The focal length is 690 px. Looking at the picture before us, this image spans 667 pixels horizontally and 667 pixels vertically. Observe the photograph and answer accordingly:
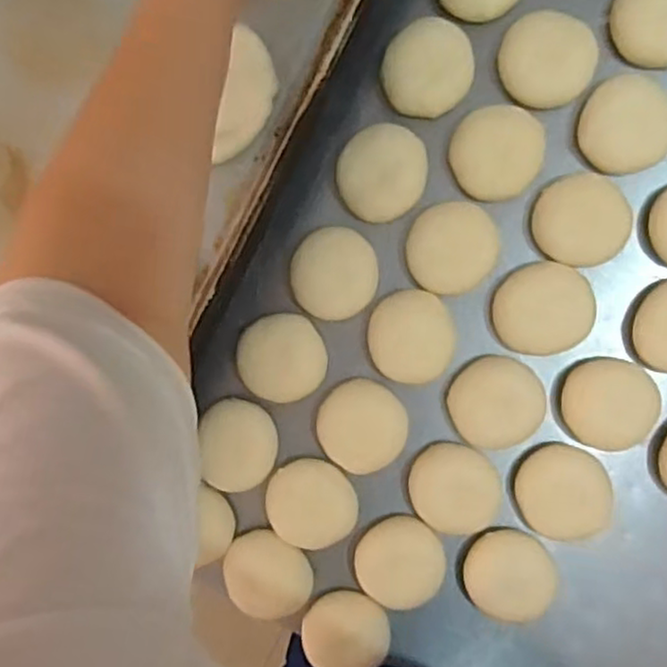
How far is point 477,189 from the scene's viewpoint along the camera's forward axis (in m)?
0.506

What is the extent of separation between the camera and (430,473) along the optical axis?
51.8 centimetres

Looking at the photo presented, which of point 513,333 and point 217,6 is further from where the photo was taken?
point 513,333

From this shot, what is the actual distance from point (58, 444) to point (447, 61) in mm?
393

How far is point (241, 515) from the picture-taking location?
0.543 meters

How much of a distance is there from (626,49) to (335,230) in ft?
0.797

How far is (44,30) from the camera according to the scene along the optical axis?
1.666ft

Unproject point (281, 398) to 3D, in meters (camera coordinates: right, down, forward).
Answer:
(-0.039, 0.048, 0.517)

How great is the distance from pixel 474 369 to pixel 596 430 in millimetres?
96

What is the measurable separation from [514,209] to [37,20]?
1.236 feet

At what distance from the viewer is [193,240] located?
353mm

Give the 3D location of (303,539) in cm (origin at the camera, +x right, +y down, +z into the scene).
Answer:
(-2.3, 15.6, 52.5)

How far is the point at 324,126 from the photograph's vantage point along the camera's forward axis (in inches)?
20.42

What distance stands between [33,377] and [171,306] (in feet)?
0.318

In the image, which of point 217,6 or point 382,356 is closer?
point 217,6

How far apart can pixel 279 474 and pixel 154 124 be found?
0.933 ft

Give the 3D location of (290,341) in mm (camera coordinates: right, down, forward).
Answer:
(-32, 6, 517)

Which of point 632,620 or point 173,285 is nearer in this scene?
point 173,285

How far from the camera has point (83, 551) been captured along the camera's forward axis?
8.13 inches

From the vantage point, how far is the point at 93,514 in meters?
0.218

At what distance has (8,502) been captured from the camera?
21.5 cm
